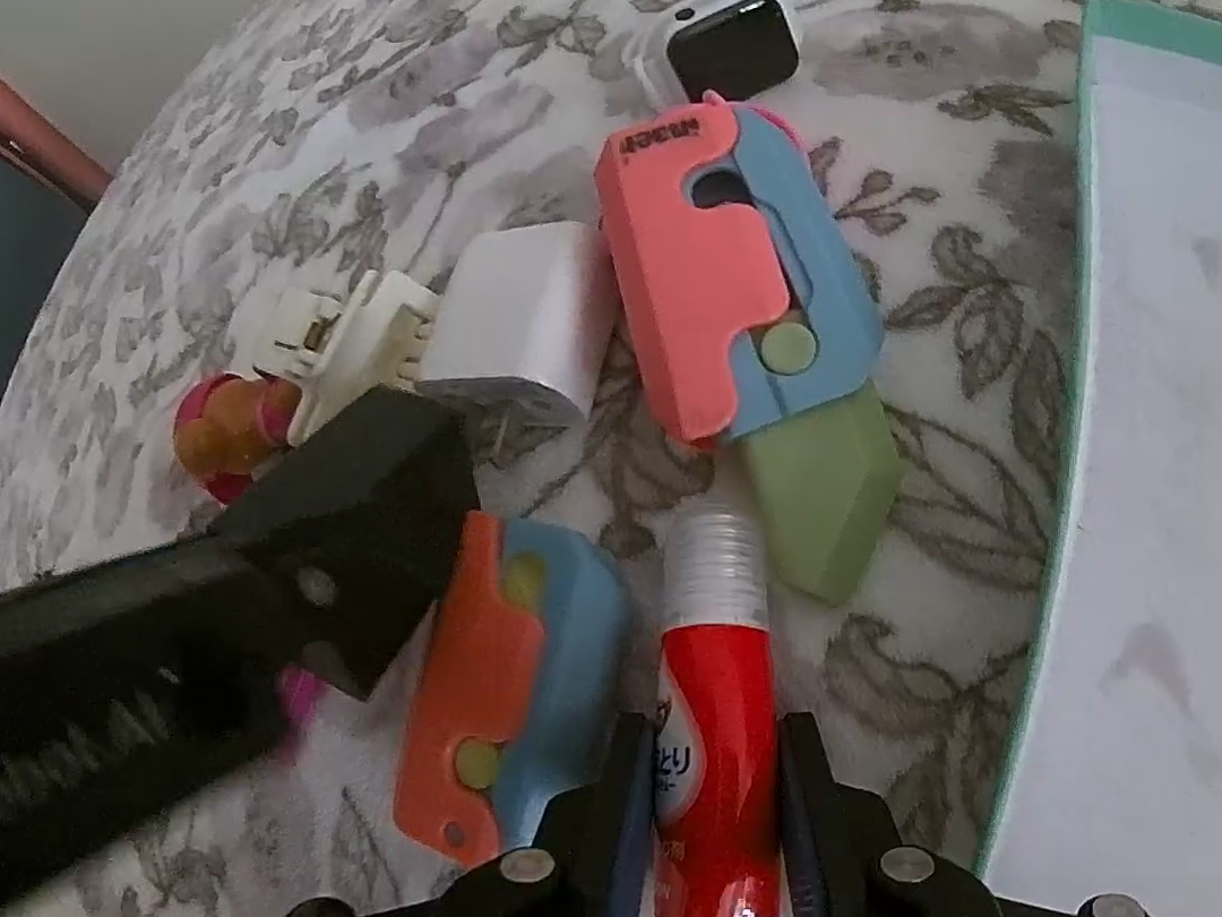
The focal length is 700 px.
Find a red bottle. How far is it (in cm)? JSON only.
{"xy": [716, 742], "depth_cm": 10.5}
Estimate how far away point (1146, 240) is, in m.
0.123
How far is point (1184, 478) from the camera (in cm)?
11.1
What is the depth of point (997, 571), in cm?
12.2
